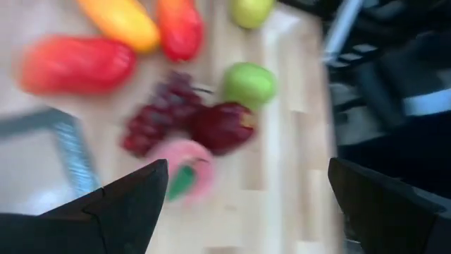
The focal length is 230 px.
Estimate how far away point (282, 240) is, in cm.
33.6
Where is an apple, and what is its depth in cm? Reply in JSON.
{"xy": [249, 80], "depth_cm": 31.4}
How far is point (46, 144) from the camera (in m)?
0.247
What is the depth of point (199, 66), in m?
0.350
